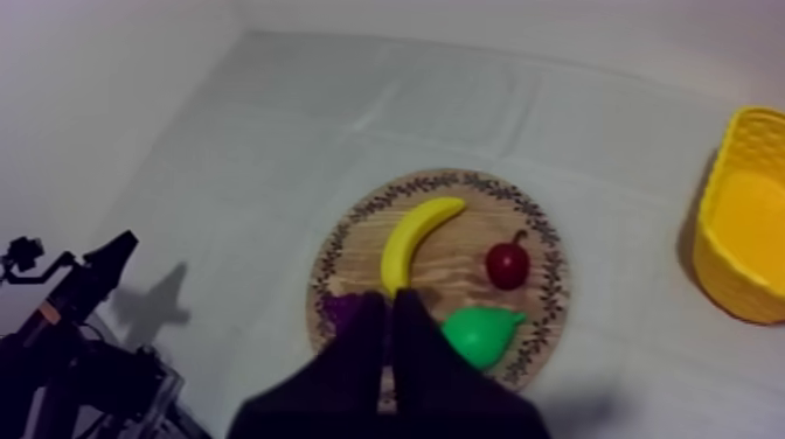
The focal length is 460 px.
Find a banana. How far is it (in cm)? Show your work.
Position in the image: (423, 218)
Edges: (382, 282), (444, 197)
Span in pixels = sqrt((444 - 382)^2 + (282 - 197)^2) = 105 px
Physical span ≈ 12.2 cm
Distance = focal length * physical span / span in pixels = 460 * 12.2 / 105 = 53.4 cm
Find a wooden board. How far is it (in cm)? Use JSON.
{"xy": [502, 213], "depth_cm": 52.4}
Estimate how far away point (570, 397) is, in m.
0.410
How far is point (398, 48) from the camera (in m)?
0.743
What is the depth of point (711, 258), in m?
0.350
